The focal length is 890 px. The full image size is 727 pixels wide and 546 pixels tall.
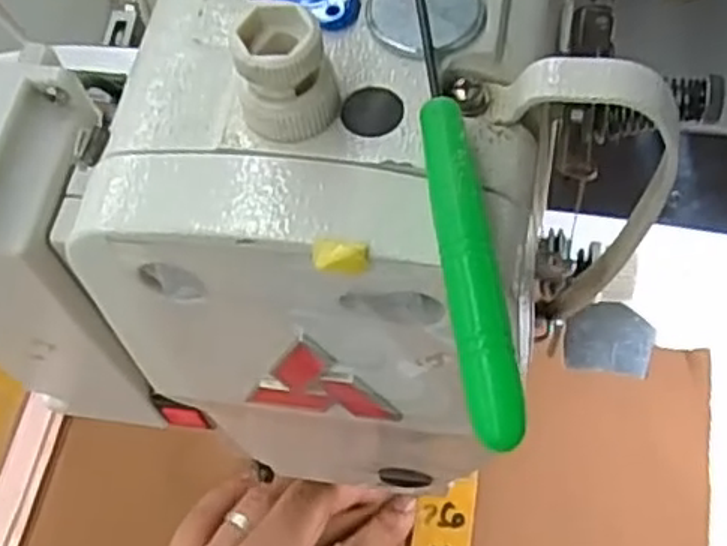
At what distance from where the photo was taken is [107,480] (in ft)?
1.359

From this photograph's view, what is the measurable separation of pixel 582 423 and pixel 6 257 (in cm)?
28.7

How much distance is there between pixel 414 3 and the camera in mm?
184

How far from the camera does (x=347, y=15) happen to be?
187 mm

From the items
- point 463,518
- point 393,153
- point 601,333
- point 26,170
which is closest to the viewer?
point 393,153

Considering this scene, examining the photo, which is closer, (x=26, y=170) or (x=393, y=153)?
(x=393, y=153)

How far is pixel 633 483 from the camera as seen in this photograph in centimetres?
39.4

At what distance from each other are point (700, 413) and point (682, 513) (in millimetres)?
47

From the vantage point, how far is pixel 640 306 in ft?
1.423

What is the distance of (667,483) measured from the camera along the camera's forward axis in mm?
391

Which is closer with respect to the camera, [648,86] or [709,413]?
[648,86]

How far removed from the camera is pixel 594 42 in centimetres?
23.0

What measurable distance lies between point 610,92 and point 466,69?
3.0 cm

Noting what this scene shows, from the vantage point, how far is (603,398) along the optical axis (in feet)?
1.352

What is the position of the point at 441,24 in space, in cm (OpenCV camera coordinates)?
(1.6, -5.1, 18.2)

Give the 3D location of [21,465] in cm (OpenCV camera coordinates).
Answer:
(-15.6, 8.8, 41.5)

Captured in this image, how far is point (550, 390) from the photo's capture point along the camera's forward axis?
1.361 ft

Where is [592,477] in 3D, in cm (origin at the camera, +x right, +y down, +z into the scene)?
(10.2, 9.1, 39.8)

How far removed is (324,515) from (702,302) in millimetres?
211

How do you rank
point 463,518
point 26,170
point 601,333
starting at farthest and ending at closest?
point 601,333 > point 463,518 > point 26,170

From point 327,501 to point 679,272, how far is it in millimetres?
212

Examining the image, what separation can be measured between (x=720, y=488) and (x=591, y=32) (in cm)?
24.3

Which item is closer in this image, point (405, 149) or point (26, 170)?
point (405, 149)
